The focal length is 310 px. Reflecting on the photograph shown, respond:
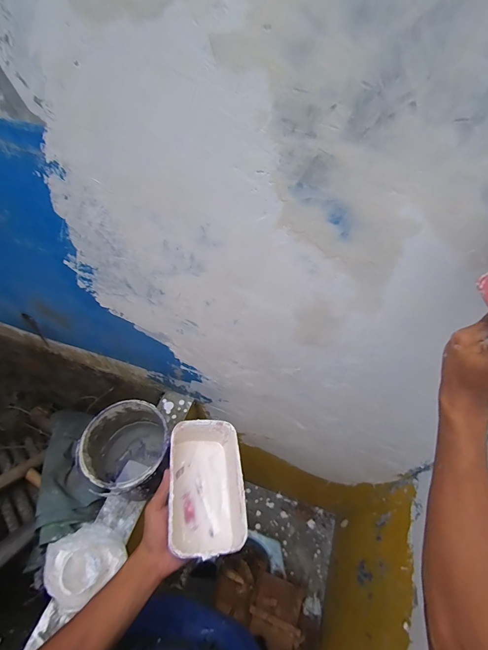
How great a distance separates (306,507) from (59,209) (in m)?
1.488

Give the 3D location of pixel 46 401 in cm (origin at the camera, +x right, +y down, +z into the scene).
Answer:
(-98.4, 37.9, 155.3)

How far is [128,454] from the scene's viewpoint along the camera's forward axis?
0.816 m

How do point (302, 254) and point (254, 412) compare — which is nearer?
point (302, 254)

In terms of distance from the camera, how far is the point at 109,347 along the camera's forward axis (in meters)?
0.884

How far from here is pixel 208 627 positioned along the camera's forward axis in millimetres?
500

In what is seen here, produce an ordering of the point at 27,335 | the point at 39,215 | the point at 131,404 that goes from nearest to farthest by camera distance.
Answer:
the point at 39,215
the point at 131,404
the point at 27,335

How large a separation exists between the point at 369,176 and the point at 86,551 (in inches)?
33.11

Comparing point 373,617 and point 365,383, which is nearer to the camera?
point 365,383

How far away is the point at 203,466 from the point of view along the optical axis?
553mm

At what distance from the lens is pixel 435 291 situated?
385mm

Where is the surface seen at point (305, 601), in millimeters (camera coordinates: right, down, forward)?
(244, 1100, 1241)

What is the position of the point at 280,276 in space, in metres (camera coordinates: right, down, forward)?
(0.053, -0.071, 0.456)

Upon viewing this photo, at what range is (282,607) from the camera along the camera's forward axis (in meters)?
1.205

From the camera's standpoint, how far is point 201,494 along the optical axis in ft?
1.710

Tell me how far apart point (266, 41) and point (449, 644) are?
21.57 inches

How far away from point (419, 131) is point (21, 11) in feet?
1.350

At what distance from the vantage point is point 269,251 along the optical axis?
431 mm

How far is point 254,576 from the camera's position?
51.35 inches

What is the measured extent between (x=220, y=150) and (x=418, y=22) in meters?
0.205

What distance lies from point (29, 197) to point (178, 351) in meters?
0.413

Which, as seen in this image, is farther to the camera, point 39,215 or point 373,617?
point 373,617

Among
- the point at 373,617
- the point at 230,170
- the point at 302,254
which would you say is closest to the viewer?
the point at 230,170
